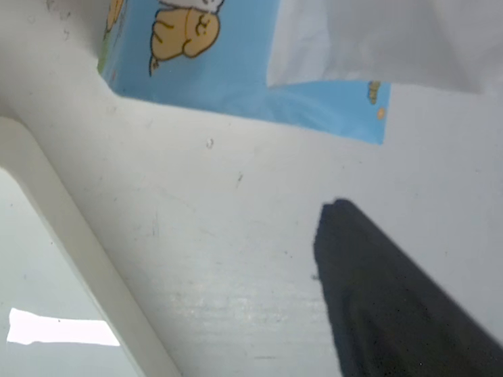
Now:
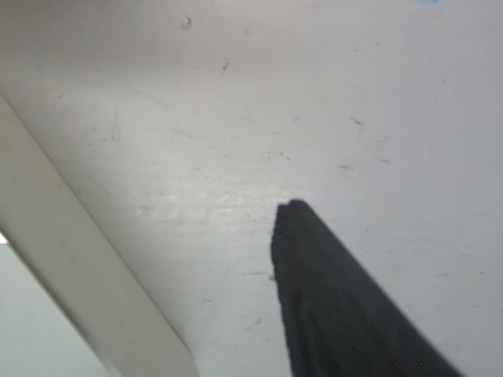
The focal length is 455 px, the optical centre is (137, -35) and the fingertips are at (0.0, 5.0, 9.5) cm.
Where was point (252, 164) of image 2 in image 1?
[262, 260]
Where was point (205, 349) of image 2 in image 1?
out of view
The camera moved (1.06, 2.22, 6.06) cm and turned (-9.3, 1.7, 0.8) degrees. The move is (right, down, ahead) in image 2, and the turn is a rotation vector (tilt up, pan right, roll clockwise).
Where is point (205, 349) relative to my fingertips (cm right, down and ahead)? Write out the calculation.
Same point in image 1: out of view, so can't triangulate
Estimated depth ≈ 16.5 cm
Right of the camera ≈ 2.5 cm
Down from the camera ≈ 13.1 cm
From the fingertips = (right, down, depth) - fingertips = (2.5, 13.1, 16.5) - (0.0, 5.0, 9.5) = (2.5, 8.1, 7.0) cm
Between the fingers? no
